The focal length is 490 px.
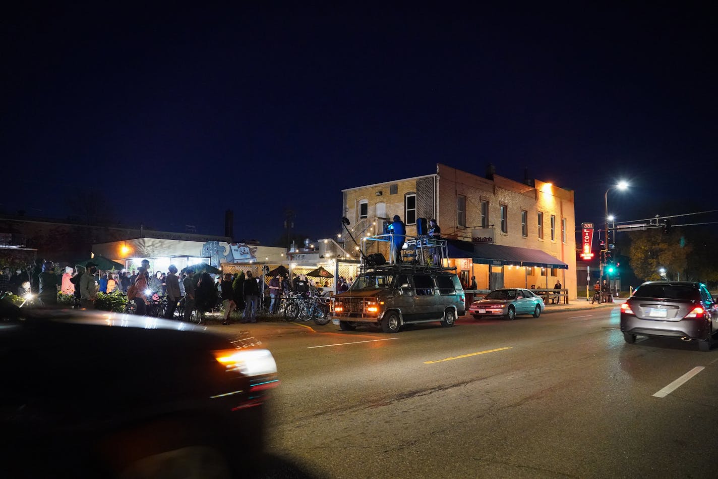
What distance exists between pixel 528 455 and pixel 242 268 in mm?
22778

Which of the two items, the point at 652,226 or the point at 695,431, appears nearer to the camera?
the point at 695,431

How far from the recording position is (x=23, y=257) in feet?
134

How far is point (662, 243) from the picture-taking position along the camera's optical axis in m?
50.2

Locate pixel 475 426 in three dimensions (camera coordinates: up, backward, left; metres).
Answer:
(-2.08, -5.43, -1.30)

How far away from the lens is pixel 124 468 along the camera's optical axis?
119 inches

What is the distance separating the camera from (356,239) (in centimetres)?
2884

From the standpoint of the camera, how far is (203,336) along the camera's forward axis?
3.93 metres

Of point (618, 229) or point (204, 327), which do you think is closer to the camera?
point (204, 327)

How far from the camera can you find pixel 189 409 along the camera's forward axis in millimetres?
3344

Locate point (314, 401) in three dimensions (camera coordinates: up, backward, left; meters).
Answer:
(-2.13, -6.44, 0.59)

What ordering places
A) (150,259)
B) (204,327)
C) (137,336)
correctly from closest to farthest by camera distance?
1. (137,336)
2. (204,327)
3. (150,259)

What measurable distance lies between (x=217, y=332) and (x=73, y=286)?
1652 cm

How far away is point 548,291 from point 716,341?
18.8 metres

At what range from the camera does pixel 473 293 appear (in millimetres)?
25812

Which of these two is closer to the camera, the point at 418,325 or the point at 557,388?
the point at 557,388

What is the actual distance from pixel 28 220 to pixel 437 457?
51.9m

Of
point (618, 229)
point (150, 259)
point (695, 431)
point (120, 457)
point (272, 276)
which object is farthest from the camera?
point (618, 229)

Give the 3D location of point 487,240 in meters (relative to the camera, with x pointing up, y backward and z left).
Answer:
(-0.03, -28.92, -7.64)

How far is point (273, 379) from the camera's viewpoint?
13.5ft

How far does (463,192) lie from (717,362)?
66.6 feet

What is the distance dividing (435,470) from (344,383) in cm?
338

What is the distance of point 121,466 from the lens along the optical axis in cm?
301
